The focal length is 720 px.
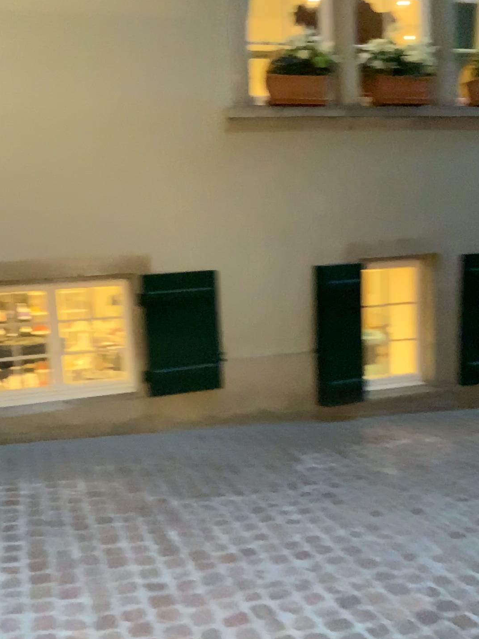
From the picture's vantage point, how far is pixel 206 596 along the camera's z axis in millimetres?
2644

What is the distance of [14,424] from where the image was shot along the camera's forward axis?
4.65 meters

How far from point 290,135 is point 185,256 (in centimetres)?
112

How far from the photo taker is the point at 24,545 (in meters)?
3.05

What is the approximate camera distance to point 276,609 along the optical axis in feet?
8.35

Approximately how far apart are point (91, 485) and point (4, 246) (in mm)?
1686

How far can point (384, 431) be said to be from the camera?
4908 millimetres

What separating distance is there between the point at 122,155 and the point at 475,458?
293 cm

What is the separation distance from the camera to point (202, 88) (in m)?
4.81

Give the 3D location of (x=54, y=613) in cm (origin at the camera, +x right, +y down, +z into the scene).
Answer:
(-66, 105, 253)

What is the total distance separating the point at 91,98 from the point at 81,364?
69.1 inches

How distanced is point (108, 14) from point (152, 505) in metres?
3.04

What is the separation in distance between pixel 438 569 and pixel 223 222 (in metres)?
2.86

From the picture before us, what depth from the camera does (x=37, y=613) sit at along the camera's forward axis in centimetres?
252

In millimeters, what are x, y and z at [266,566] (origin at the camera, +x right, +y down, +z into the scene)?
(111, 1001, 2880)

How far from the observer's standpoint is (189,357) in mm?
4929

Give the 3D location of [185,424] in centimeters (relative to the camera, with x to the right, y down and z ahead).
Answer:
(-37, 72, 491)

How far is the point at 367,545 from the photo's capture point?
3.07 meters
